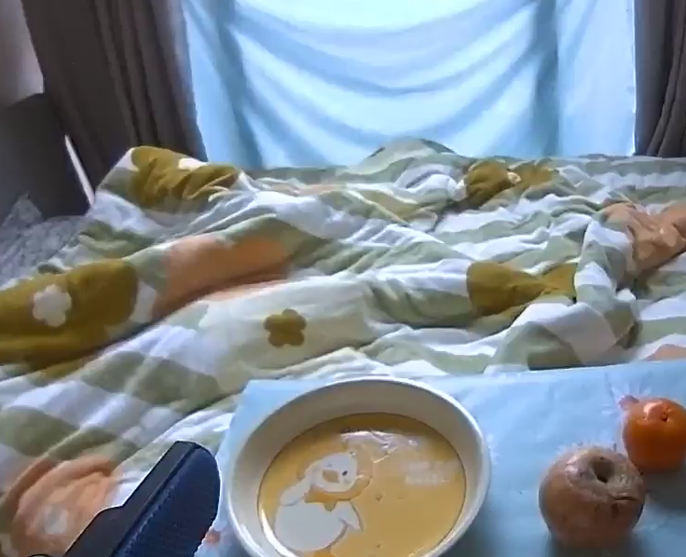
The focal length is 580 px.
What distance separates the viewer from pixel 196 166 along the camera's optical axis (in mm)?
1211

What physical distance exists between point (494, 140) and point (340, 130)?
0.46m

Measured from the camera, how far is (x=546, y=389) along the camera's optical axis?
481mm

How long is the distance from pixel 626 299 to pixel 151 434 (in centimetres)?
76.2

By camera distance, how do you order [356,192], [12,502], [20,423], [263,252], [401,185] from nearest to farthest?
[12,502]
[20,423]
[263,252]
[356,192]
[401,185]

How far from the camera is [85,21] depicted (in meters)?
1.39

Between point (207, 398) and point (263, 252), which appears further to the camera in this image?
point (263, 252)

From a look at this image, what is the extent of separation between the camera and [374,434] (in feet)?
1.54

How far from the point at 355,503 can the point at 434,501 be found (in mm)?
60

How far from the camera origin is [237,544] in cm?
40.4

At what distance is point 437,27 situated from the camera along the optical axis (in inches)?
58.86

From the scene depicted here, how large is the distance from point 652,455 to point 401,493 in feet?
0.62

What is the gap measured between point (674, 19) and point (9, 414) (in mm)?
1693

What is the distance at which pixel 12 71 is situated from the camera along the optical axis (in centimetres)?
144.0

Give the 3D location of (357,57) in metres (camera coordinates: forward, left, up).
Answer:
(1.572, -0.023, 0.632)

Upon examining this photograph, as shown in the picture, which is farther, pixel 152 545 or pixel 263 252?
pixel 263 252

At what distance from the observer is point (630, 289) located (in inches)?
35.23

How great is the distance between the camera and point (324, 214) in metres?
1.10

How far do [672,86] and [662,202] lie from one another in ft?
1.45

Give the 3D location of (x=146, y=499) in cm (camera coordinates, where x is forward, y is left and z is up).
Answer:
(9.5, 3.7, -3.9)

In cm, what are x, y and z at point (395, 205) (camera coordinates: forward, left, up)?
(119.8, -10.9, 15.3)

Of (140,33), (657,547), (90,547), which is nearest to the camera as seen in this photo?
(90,547)

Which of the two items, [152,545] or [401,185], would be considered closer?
[152,545]
